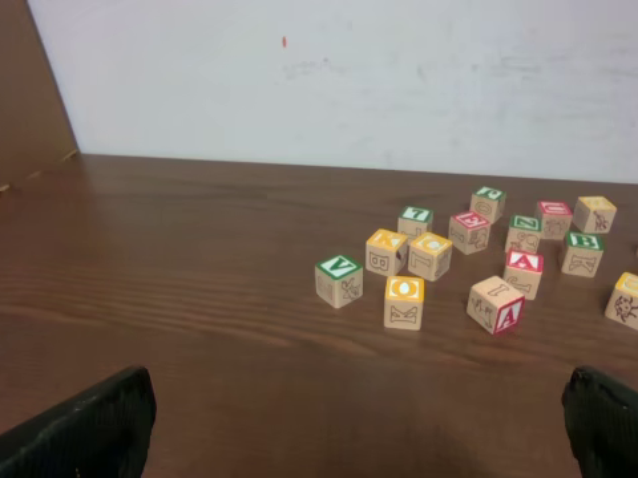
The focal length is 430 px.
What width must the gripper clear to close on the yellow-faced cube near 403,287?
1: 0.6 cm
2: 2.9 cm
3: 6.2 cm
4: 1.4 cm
2

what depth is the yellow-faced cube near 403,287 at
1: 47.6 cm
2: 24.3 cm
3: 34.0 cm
3

